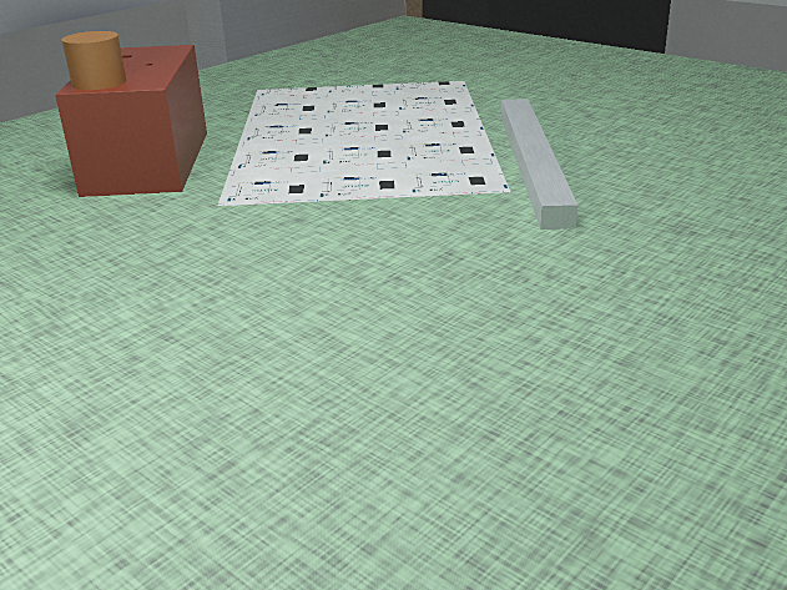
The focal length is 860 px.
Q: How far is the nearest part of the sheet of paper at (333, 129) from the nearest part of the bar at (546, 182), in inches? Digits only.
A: 0.5
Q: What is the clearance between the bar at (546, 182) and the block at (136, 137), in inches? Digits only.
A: 10.0
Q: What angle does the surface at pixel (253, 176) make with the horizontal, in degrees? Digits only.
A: 0
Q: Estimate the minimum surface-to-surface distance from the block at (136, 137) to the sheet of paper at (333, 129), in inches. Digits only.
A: 1.2
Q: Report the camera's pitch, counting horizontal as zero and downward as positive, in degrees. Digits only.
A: 29
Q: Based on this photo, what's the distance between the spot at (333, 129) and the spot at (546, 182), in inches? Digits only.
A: 9.5
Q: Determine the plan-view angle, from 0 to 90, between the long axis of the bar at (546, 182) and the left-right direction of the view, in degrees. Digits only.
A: 90
